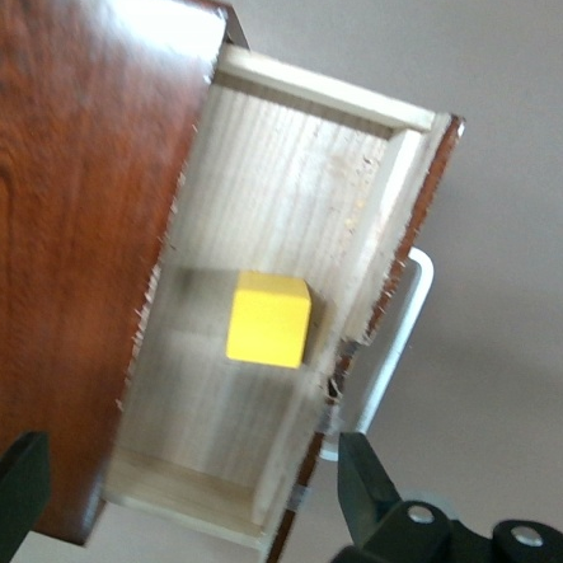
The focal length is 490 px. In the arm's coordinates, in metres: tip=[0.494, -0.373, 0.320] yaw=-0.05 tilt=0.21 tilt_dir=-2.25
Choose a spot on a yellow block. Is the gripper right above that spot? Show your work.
Yellow block: pixel (271, 303)
Spot straight below the gripper: (239, 299)
Gap right in the picture ≈ 0.020 m
Gap up in the picture ≈ -0.003 m
Picture right, in the arm's axes = (cos(yaw), sin(yaw)) = (cos(-0.05), sin(-0.05)) = (0.999, -0.050)
Picture up, in the arm's axes = (-sin(yaw), cos(yaw)) = (0.050, 0.999)
Move = gap right × picture right + gap up × picture up = 0.020 × (0.999, -0.050) + (-0.003) × (0.050, 0.999) = (0.020, -0.004) m
New position = tip + move = (0.494, -0.373) + (0.020, -0.004) = (0.514, -0.377) m
Distance to move = √(0.020² + (-0.004)²) = 0.02040 m
Lined up (within 0.02 m)? 0.02040 ≥ 0.02, so no
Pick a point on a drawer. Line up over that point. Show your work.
Drawer: pixel (314, 169)
Spot straight below the gripper: (239, 299)
Gap right in the picture ≈ 0.048 m
Gap up in the picture ≈ 0.077 m
Picture right, in the arm's axes = (cos(yaw), sin(yaw)) = (cos(-0.05), sin(-0.05)) = (0.999, -0.050)
Picture up, in the arm's axes = (-sin(yaw), cos(yaw)) = (0.050, 0.999)
Move = gap right × picture right + gap up × picture up = 0.048 × (0.999, -0.050) + 0.077 × (0.050, 0.999) = (0.052, 0.075) m
New position = tip + move = (0.494, -0.373) + (0.052, 0.075) = (0.546, -0.298) m
Distance to move = √(0.052² + 0.075²) = 0.091 m
Lined up already (within 0.02 m)? 0.091 ≥ 0.02, so no
